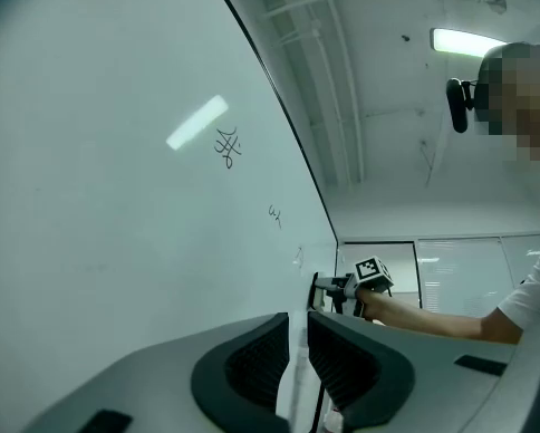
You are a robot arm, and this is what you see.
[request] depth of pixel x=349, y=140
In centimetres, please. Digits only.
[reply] 206.8
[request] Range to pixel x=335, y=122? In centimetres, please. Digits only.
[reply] 172.1
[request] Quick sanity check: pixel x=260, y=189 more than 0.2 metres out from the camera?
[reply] yes
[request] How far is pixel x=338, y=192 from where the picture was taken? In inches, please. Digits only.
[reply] 100.1
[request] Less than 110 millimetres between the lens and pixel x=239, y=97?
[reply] no
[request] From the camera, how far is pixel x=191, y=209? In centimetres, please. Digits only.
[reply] 17.2
